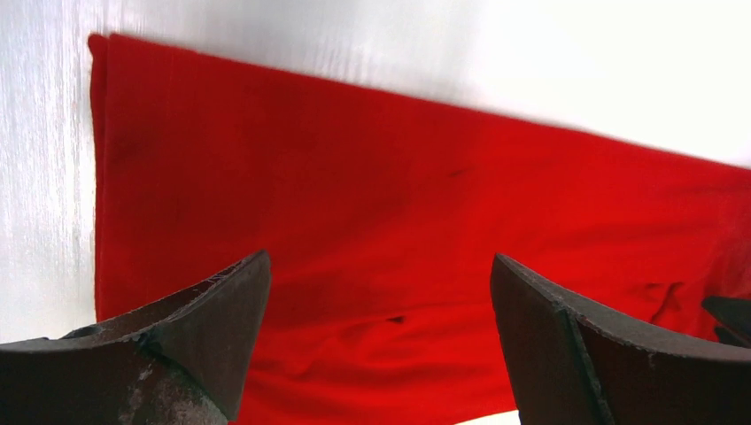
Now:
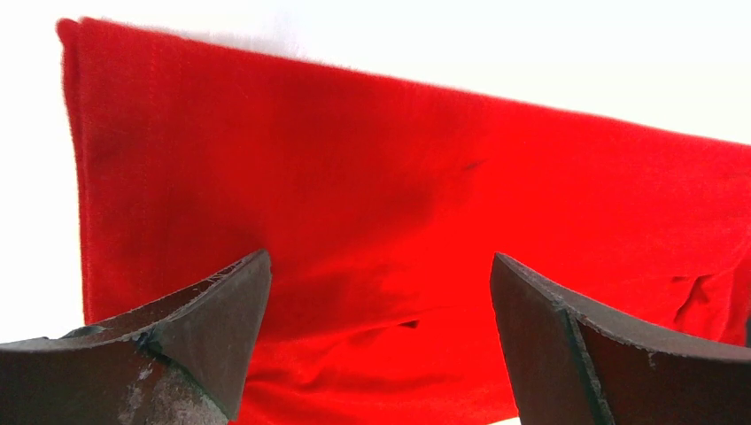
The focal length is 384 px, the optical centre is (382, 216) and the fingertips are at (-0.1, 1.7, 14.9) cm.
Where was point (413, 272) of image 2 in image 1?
[397, 269]
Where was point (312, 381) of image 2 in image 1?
[304, 371]
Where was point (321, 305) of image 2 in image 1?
[309, 301]
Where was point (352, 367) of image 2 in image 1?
[340, 360]
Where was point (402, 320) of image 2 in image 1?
[391, 315]
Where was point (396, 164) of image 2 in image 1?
[384, 168]
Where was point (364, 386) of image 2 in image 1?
[351, 378]
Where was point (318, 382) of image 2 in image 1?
[310, 372]
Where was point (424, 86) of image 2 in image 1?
[413, 98]
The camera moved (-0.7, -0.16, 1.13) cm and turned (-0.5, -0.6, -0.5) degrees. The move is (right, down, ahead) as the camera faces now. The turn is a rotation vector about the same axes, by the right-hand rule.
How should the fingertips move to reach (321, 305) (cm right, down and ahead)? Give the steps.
Match in image 1: (309, 301)
Lens distortion: small
Without the rotation = (309, 301) rotated by (0.5, 0.6, 0.5) degrees = (313, 297)
Shift in x = 313 − 321 = -8 px, too small to triangulate
Estimated depth ≈ 17.3 cm
Right of the camera = (x − centre x) × depth / focal length = (321 − 382) × 17.3 / 384 = -2.7 cm
Down from the camera = (y − centre y) × depth / focal length = (305 − 216) × 17.3 / 384 = 4.0 cm
From the fingertips = (right, down, depth) − fingertips = (-2.7, 4.0, 17.3) − (-0.1, 1.7, 14.9) = (-2.6, 2.3, 2.4) cm
If I closed now, would that point be between the fingertips? no
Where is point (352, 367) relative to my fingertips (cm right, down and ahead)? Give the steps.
Match in image 1: (340, 360)
Lens distortion: small
Without the rotation = (340, 360) rotated by (0.5, 0.6, 0.5) degrees = (343, 356)
Shift in y = 356 − 367 = -11 px
Pixels from centre = 356 − 216 = 140 px
Depth = (focal length × move down − pixels from centre × move ahead) / shift = (384 × (-0.16) − 140 × 1.13) / (-11) = (-61.44 − 158.2) / (-11) = -219.64 / (-11) = 20.0 cm
Right of the camera = (x − centre x) × depth / focal length = (352 − 382) × 20.0 / 384 = -1.6 cm
Down from the camera = (y − centre y) × depth / focal length = (367 − 216) × 20.0 / 384 = 7.9 cm
From the fingertips = (right, down, depth) − fingertips = (-1.6, 7.9, 20.0) − (-0.1, 1.7, 14.9) = (-1.5, 6.2, 5.1) cm
If I closed now, would that point be between the fingertips? no
